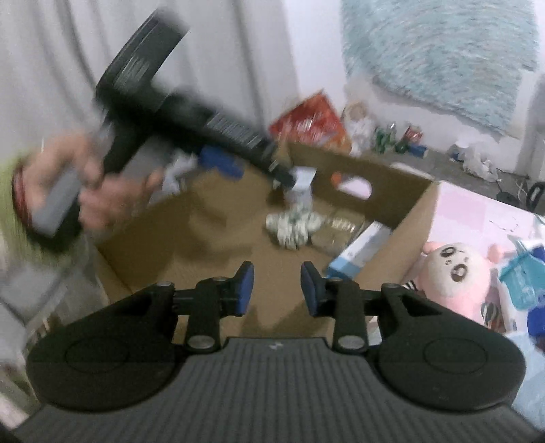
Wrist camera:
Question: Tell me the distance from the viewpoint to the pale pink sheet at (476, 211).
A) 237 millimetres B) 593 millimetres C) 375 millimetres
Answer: C

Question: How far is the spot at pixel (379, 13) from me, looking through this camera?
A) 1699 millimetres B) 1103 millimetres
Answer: B

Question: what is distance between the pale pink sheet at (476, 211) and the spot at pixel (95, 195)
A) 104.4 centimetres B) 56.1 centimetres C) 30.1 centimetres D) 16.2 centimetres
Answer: B

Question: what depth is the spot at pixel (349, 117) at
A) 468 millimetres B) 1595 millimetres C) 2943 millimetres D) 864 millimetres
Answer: B

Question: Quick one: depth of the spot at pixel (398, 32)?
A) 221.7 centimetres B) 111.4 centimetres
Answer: B

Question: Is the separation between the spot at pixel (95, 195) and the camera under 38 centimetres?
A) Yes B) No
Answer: A

